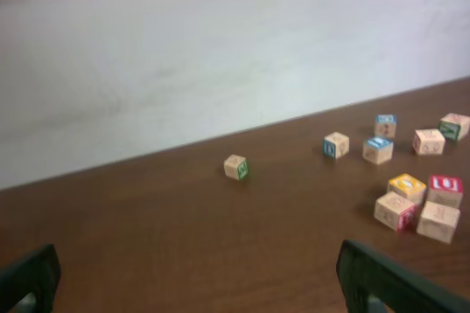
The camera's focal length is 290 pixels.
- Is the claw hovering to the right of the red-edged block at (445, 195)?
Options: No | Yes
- No
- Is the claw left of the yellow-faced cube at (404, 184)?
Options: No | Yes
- Yes
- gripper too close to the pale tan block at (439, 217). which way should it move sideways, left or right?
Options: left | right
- left
